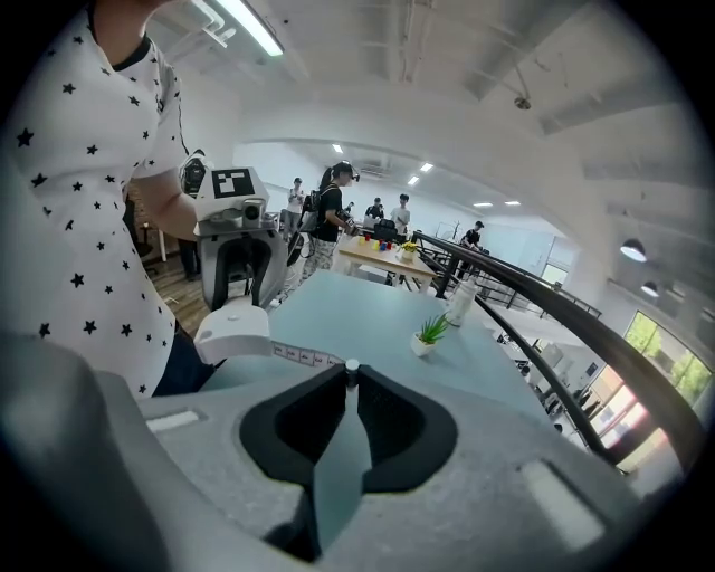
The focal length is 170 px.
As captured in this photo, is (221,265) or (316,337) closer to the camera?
(221,265)

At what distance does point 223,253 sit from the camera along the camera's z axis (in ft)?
0.53

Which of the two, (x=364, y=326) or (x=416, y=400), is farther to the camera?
(x=364, y=326)

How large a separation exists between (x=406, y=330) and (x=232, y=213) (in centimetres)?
51.5

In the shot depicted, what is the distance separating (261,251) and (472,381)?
0.53 m

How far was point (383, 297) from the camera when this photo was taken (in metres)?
0.69

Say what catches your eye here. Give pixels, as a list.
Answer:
- tape (294,355)

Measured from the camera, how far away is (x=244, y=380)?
0.25m

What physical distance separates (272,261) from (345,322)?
1.135 ft

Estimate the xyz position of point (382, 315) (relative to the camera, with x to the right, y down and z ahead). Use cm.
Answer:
(9.8, 11.0, 56.2)

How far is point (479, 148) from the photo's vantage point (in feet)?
6.18

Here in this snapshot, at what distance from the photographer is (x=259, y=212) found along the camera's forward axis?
18.1 cm

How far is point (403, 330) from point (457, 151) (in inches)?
119.38

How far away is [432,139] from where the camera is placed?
1.98m

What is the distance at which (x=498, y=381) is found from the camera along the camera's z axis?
34.2cm

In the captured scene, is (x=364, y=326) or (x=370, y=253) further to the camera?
(x=370, y=253)

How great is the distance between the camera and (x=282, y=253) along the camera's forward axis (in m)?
0.19

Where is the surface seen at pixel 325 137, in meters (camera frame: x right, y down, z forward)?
(-0.435, -2.266, 2.142)
